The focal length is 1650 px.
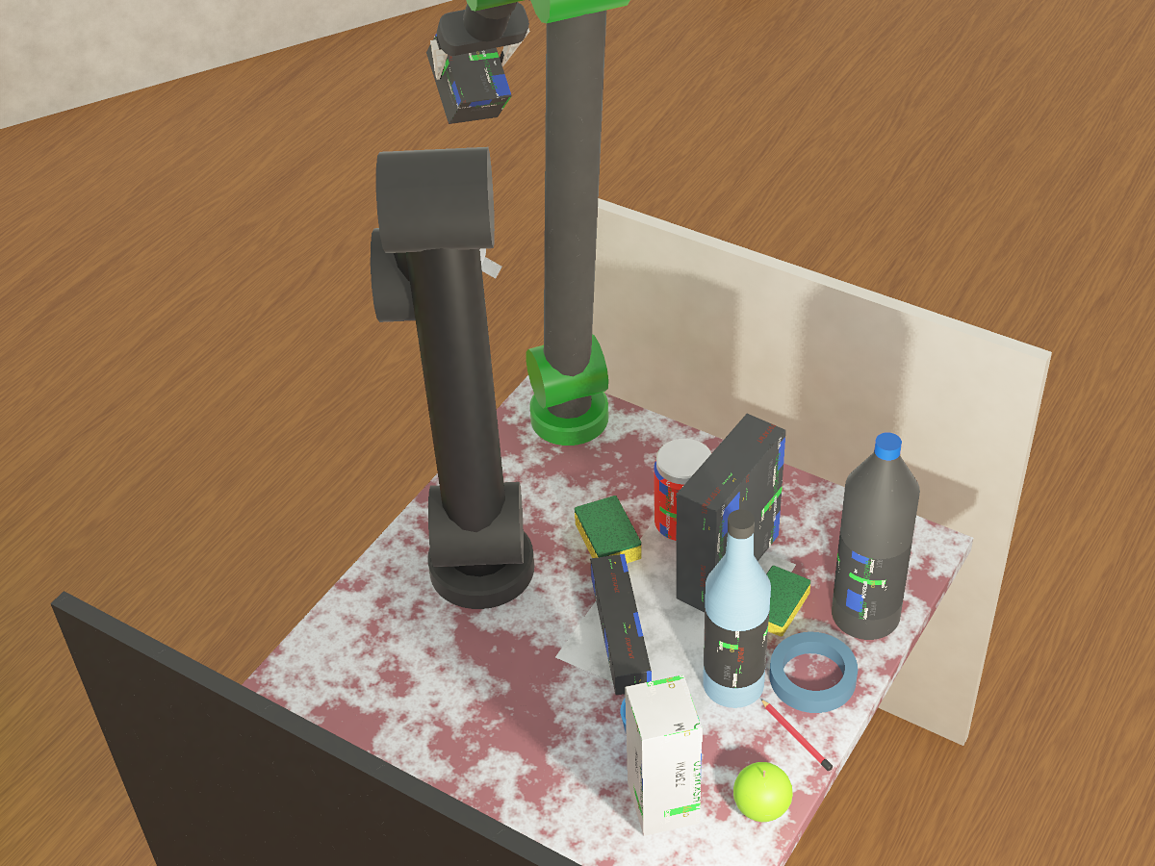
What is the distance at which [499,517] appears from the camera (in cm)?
209.1

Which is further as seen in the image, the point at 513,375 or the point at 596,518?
the point at 513,375

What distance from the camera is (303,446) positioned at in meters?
3.341

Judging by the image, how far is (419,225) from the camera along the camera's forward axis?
67.64 inches

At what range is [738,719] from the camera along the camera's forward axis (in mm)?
2019

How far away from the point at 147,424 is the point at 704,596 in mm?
1675

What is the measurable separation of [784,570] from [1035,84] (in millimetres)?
2451

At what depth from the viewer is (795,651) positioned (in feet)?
6.811

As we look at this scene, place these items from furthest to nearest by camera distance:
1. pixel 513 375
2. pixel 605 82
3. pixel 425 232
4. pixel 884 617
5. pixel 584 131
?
pixel 605 82 > pixel 513 375 > pixel 884 617 > pixel 584 131 > pixel 425 232

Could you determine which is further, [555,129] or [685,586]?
[685,586]

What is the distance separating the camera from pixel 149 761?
73.23 inches

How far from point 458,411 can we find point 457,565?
274 mm

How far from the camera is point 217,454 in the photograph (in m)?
3.335

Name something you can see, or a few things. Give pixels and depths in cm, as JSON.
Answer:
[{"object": "box", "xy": [472, 86], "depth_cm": 238.1}]

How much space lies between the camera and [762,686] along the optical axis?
80.20 inches

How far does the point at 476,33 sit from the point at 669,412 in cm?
70.5

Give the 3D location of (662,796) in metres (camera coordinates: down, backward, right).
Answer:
(0.408, -1.858, 0.096)

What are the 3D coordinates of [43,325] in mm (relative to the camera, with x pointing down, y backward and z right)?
(-236, -3645, -1176)
